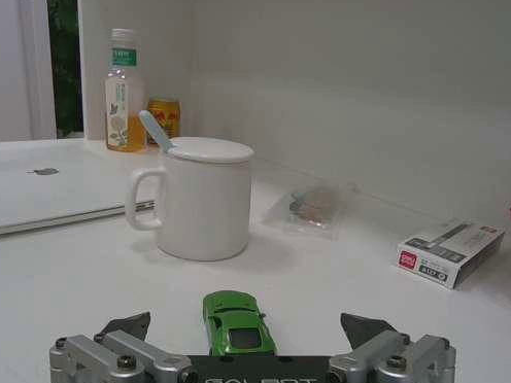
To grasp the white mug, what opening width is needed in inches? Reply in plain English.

Around 4 in across.

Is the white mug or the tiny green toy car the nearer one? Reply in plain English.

Closer: the tiny green toy car

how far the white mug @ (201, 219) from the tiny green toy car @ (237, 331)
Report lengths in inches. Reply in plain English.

Best guess: 5 in.

